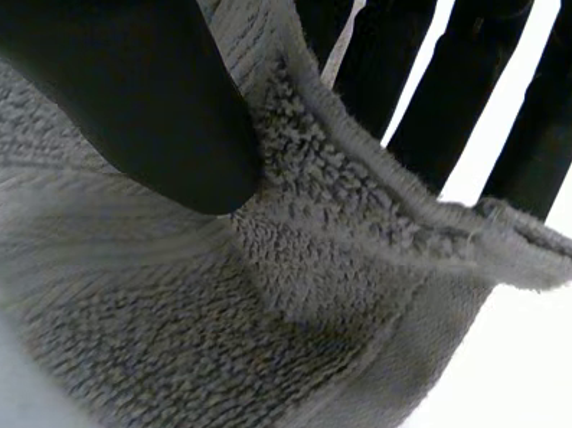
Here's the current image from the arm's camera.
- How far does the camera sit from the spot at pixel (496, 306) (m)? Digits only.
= 0.210
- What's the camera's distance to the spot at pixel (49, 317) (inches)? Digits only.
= 5.3
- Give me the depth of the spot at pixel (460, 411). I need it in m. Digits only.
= 0.176
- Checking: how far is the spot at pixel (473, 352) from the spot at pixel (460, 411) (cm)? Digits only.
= 2.4
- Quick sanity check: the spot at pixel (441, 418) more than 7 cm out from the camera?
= yes
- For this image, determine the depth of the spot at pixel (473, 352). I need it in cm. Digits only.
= 19.2
